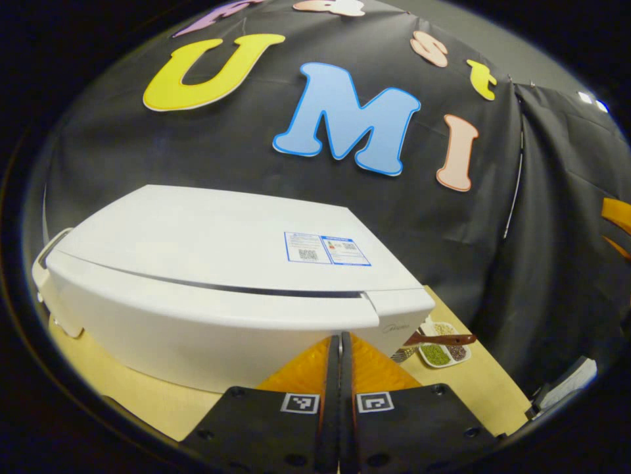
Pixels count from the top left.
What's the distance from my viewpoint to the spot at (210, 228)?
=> Seen from the camera, the spot at (210, 228) lies at a depth of 0.213 m.
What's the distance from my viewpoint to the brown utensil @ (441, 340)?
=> Seen from the camera, the brown utensil @ (441, 340) lies at a depth of 0.262 m.
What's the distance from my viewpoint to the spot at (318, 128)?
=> Seen from the camera, the spot at (318, 128) lies at a depth of 0.452 m.
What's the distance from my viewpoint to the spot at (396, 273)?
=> Seen from the camera, the spot at (396, 273) lies at a depth of 0.212 m.
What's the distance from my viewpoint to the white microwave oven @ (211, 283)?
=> Seen from the camera, the white microwave oven @ (211, 283) lies at a depth of 0.142 m.
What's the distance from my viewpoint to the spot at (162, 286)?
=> Seen from the camera, the spot at (162, 286) lies at a depth of 0.122 m.
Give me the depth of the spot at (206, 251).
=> Seen from the camera, the spot at (206, 251) lies at a depth of 0.176 m.
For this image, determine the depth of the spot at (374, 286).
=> The spot at (374, 286) is at a depth of 0.183 m.
